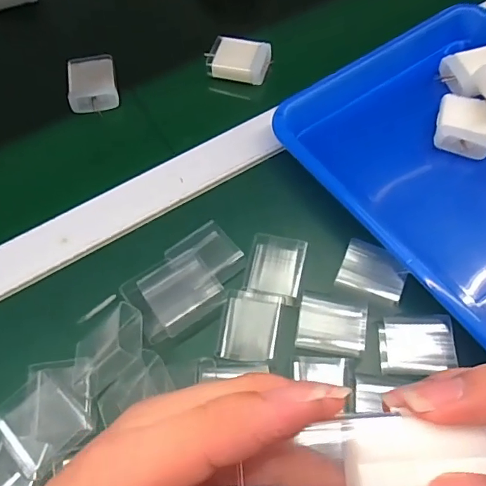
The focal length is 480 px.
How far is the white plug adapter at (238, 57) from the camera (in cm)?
44.4
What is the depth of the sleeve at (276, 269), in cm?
33.8
